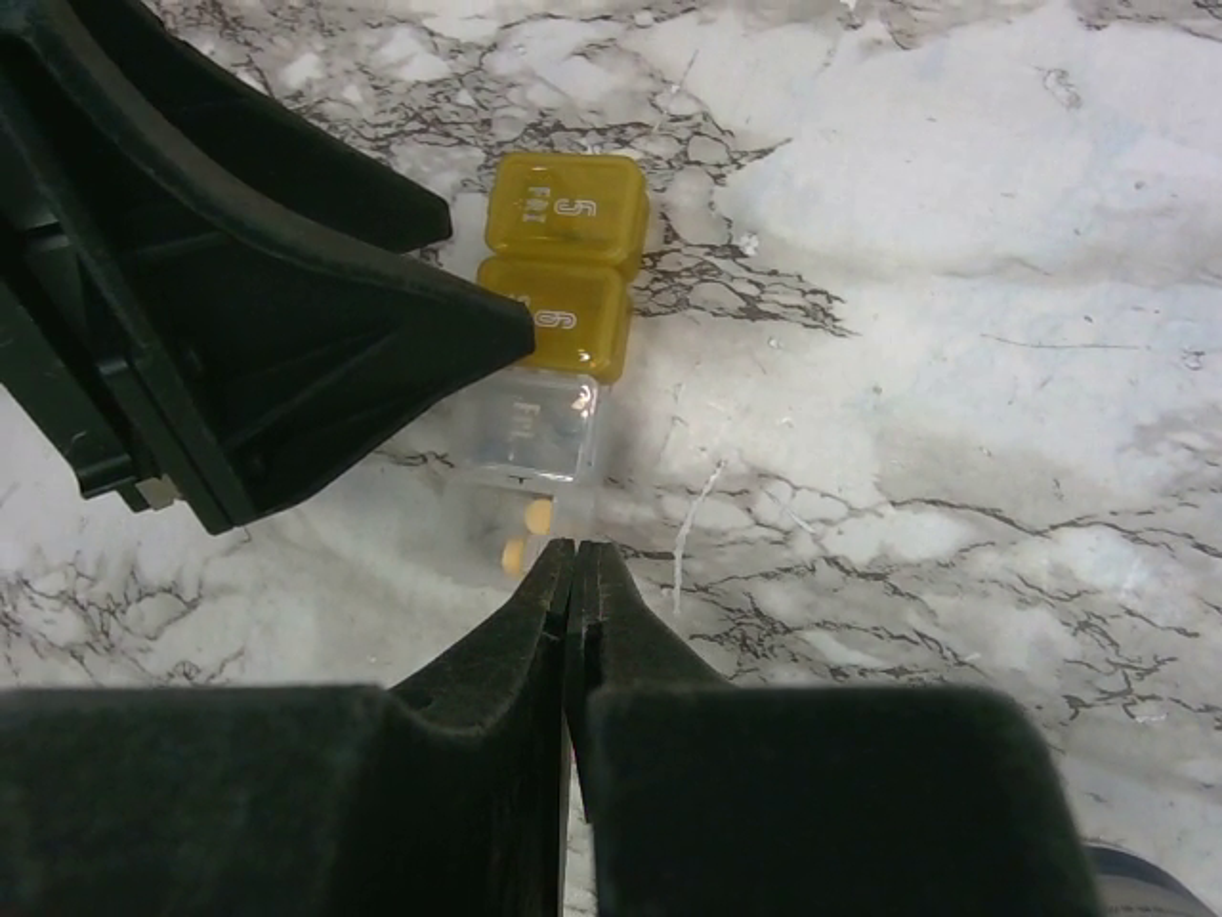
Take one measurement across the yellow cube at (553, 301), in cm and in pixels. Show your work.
Actual span: about 2.8 cm
Edges: (545, 367), (558, 263)
Span in pixels = sqrt((558 - 545)^2 + (367 - 263)^2) = 105 px
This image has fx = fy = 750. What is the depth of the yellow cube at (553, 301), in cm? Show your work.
Depth = focal length * actual span / span in pixels = 750 * 2.8 / 105 = 20.0 cm
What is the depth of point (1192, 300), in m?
0.180
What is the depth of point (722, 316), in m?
0.208
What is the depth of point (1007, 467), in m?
0.186
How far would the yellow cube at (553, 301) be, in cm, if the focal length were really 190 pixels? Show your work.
Depth = focal length * actual span / span in pixels = 190 * 2.8 / 105 = 5.1 cm
